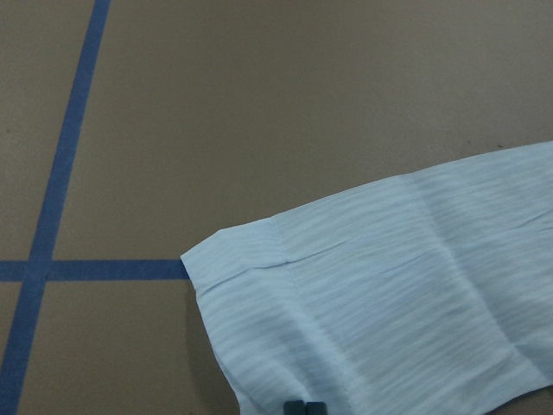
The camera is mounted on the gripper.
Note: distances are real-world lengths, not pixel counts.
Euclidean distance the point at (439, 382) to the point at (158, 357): 0.123 m.
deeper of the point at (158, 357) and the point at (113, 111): The point at (113, 111).
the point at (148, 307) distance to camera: 0.179 m.
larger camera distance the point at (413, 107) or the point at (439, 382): The point at (413, 107).
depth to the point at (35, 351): 0.165 m.
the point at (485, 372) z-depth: 0.183 m.
